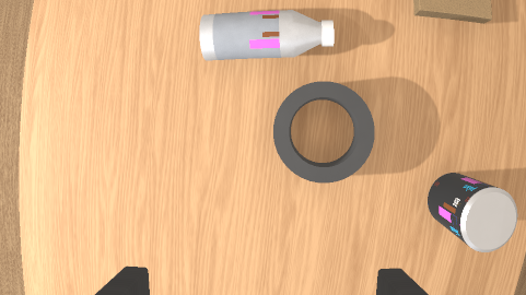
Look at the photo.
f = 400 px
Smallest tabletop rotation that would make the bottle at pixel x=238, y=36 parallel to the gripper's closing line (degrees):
1
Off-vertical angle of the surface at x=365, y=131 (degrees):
90
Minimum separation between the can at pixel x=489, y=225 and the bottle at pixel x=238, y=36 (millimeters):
202
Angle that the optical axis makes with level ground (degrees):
83
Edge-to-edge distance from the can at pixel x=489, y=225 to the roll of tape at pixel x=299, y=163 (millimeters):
96
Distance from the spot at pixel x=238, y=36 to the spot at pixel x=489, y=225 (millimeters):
325
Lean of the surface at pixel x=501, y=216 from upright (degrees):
90
